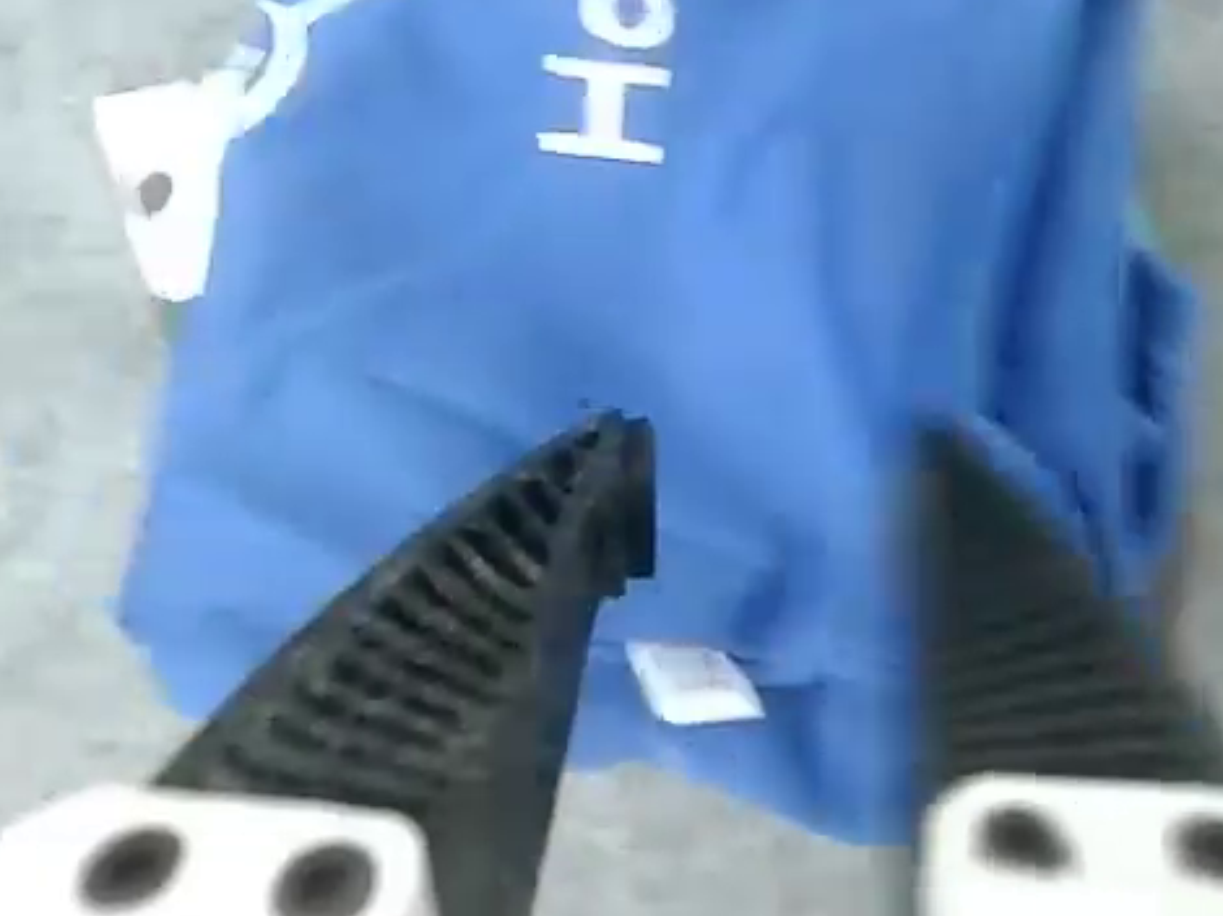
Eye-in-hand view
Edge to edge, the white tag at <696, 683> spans 0.012 m.
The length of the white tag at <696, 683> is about 0.018 m.
